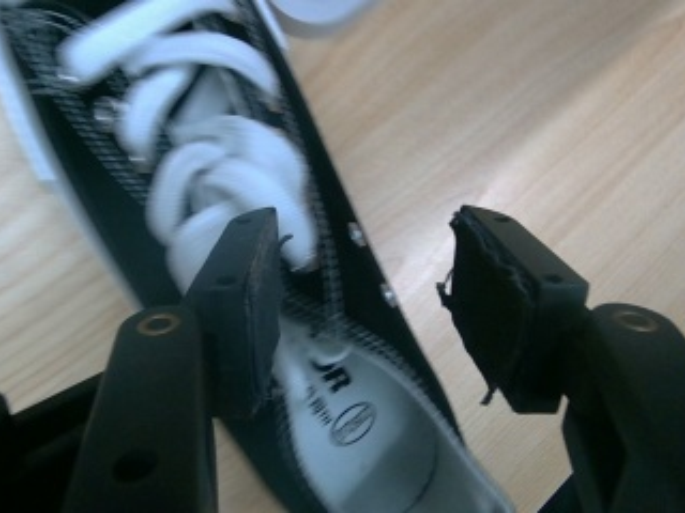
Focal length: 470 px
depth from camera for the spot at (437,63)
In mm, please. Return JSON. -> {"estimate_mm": 201}
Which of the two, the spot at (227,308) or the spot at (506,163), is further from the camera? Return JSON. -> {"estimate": "spot at (506,163)"}
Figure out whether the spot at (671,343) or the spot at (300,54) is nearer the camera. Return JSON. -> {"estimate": "spot at (671,343)"}
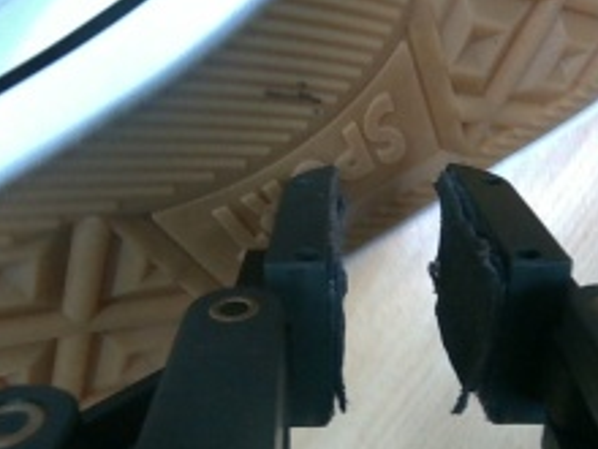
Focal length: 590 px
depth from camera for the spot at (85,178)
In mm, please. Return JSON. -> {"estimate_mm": 95}
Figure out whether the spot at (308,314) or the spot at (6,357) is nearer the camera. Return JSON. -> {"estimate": "spot at (308,314)"}
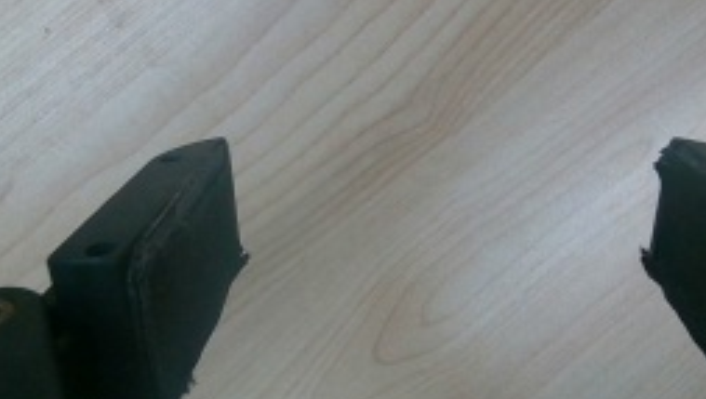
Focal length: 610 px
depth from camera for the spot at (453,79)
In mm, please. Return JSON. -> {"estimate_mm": 213}
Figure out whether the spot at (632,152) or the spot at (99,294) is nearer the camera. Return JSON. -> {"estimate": "spot at (99,294)"}
